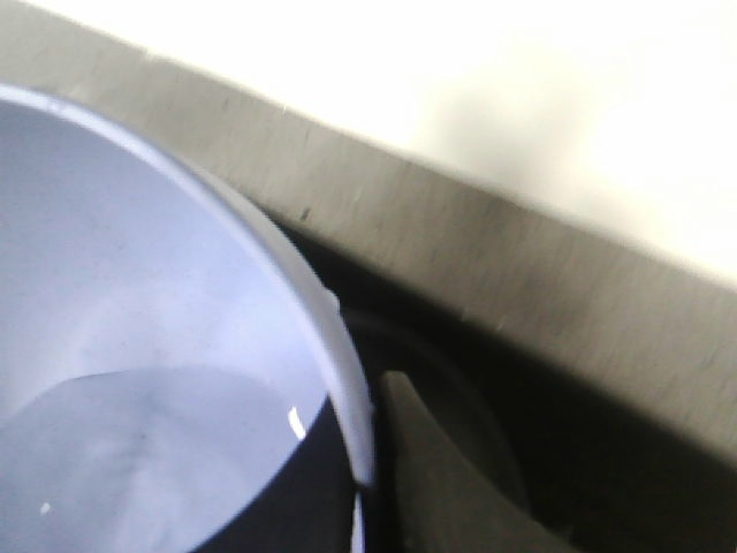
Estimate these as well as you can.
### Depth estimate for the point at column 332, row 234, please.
16.9 inches

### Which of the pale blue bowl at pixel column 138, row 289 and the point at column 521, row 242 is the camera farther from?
The point at column 521, row 242

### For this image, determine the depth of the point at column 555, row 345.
13.8 inches

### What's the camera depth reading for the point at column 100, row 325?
6.0 inches

